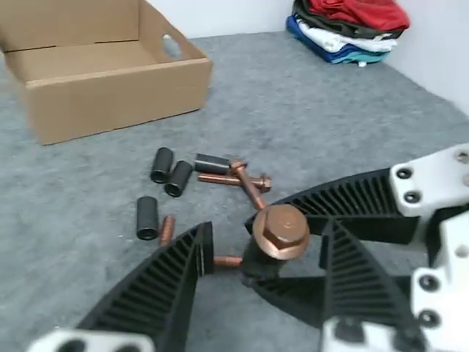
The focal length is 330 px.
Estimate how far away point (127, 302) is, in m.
0.09
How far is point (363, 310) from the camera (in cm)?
8.3
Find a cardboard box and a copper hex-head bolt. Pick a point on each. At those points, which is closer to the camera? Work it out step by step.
Cardboard box: pixel (77, 82), depth ≈ 28.5 cm
Copper hex-head bolt: pixel (281, 229), depth ≈ 11.6 cm
Comparison: 11.6 < 28.5
Closer to the camera: copper hex-head bolt
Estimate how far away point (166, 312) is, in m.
0.09
